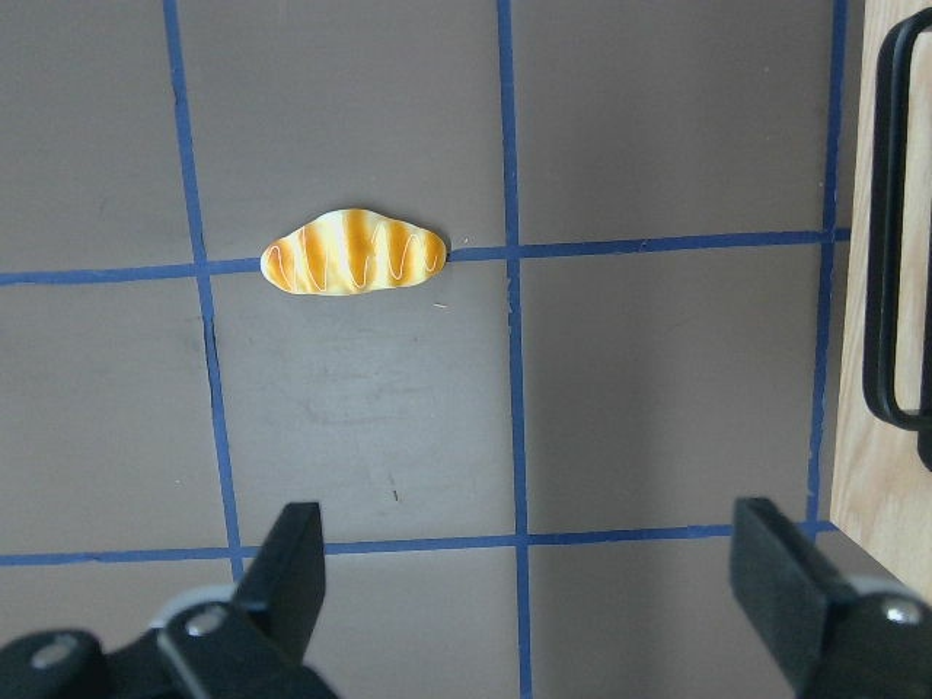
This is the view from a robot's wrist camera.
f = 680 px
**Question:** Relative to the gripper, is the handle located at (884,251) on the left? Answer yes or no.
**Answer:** no

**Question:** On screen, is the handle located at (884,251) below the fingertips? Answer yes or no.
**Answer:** no

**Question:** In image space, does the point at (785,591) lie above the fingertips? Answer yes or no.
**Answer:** no

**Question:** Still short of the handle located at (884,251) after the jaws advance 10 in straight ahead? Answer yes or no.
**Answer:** no

